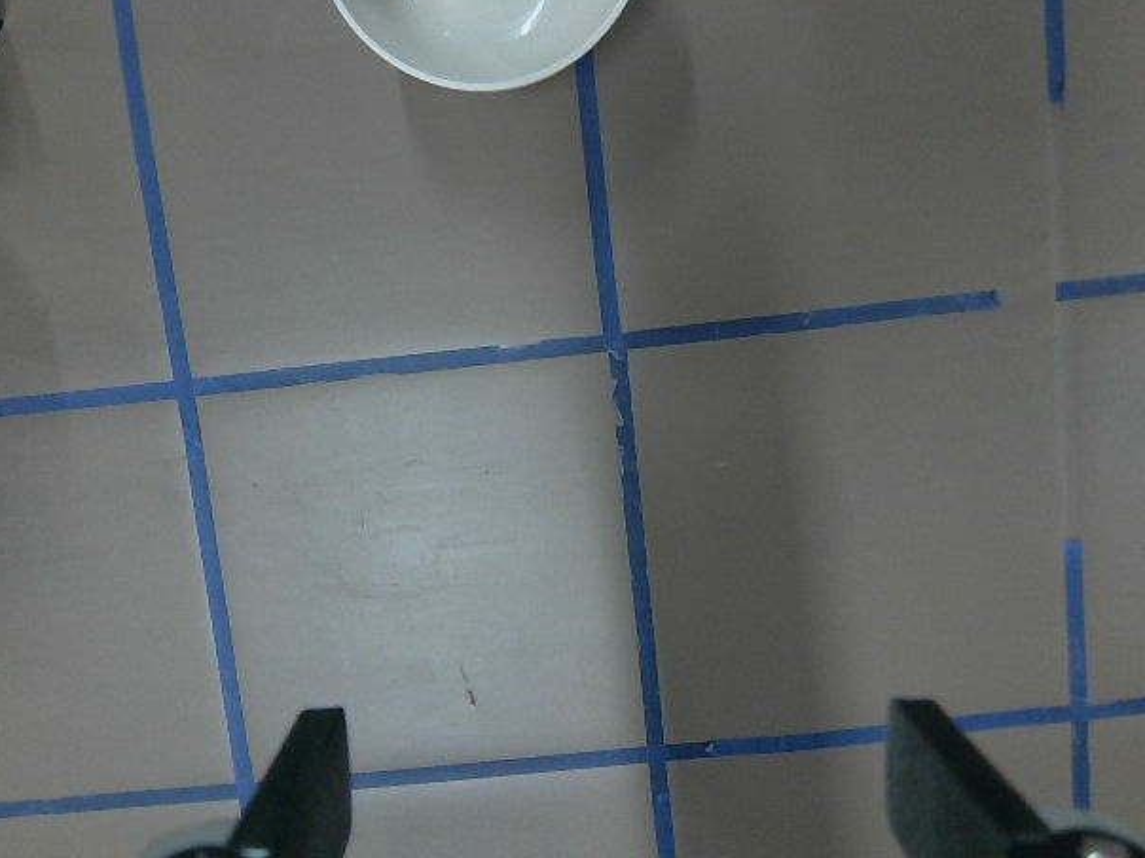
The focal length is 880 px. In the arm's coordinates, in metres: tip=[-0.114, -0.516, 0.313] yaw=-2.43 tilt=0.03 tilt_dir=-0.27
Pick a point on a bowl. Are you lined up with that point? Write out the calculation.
Bowl: pixel (472, 19)
Going straight down, the gripper lands at: (581, 459)
Error right in the picture: about -0.051 m
Error up in the picture: about 0.232 m
Picture right, in the arm's axes = (cos(yaw), sin(yaw)) = (cos(-2.43), sin(-2.43)) = (-0.757, -0.653)
Picture up, in the arm's axes = (-sin(yaw), cos(yaw)) = (0.653, -0.757)
Move = error right * picture right + error up * picture up = -0.051 * (-0.757, -0.653) + 0.232 * (0.653, -0.757) = (0.190, -0.142) m
Target = tip + move = (-0.114, -0.516) + (0.190, -0.142) = (0.076, -0.658) m
Length of the move = sqrt(0.190^2 + (-0.142)^2) = 0.237 m
Lined up (within 0.02 m)? 0.237 >= 0.02, so no
